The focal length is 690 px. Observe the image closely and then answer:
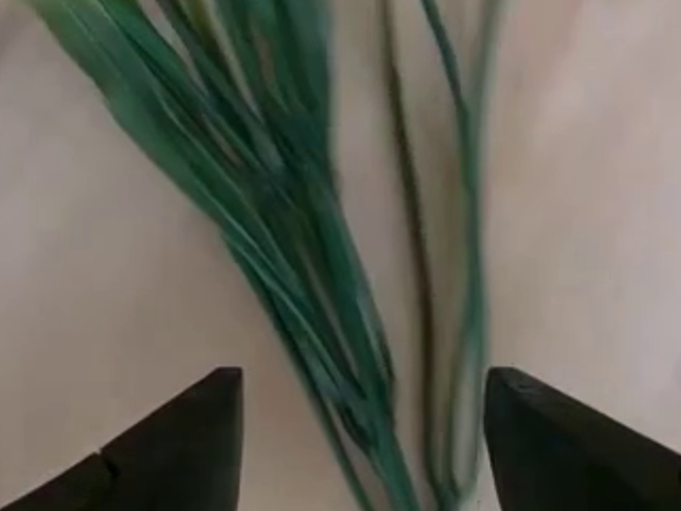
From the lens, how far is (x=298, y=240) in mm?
124

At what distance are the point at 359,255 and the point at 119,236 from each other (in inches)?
1.71

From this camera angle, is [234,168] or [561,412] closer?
[561,412]

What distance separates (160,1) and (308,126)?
0.034m

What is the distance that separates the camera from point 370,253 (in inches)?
5.01

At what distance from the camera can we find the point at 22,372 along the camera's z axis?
117mm

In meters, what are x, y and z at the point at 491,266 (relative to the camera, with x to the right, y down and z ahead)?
(0.028, 0.002, 0.132)

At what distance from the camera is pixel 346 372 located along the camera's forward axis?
0.126 meters

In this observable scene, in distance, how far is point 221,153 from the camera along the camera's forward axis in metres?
0.121

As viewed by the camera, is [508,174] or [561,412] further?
[508,174]

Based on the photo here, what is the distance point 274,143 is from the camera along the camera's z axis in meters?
0.122

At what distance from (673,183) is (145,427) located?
110 mm

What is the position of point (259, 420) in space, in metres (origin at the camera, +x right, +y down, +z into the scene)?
(-0.015, 0.031, 0.125)

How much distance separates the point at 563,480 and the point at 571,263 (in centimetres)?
6.3

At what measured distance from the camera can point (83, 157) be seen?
0.117 metres

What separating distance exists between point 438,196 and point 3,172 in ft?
0.255

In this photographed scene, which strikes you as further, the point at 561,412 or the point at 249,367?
the point at 249,367

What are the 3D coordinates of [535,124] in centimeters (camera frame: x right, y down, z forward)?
(3.6, -2.4, 13.2)

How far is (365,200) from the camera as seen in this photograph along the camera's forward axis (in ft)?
0.416

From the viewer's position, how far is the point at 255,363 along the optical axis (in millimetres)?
124

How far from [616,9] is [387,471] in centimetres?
9.6
